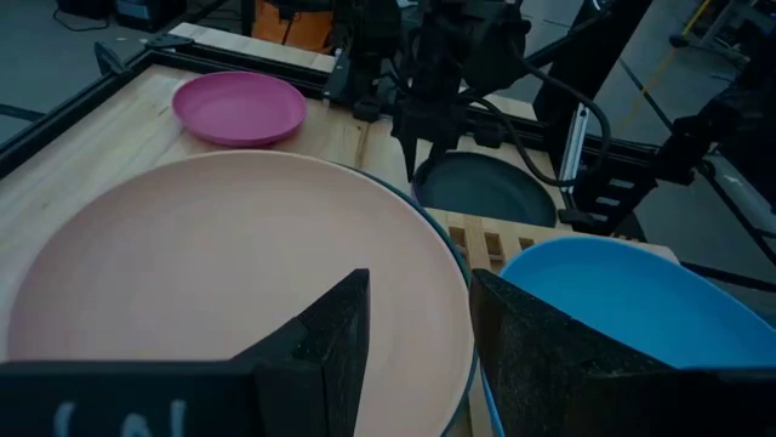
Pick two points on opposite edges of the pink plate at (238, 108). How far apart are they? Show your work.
Real size ≈ 19.4 cm
Edge pixels: (173, 109), (306, 109)
Apparent size = 306 − 173 = 133 px
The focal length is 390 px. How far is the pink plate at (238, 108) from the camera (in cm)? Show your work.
Distance from the camera = focal length × real size ÷ apparent size = 390 × 19.4 ÷ 133 = 56.9 cm
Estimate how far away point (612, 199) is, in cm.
76.4
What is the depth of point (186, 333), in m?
0.188
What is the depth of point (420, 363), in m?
0.191
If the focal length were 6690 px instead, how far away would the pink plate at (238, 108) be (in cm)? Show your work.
Distance from the camera = focal length × real size ÷ apparent size = 6690 × 19.4 ÷ 133 = 975.8 cm
